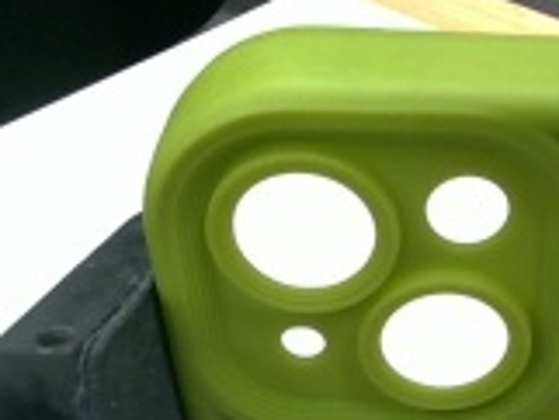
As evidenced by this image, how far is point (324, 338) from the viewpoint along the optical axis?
0.231 feet

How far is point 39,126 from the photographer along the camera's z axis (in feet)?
1.566

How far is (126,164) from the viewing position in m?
0.435

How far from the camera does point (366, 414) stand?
2.91 inches

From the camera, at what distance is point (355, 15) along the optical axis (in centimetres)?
52.6

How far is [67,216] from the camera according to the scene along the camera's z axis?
1.348 ft
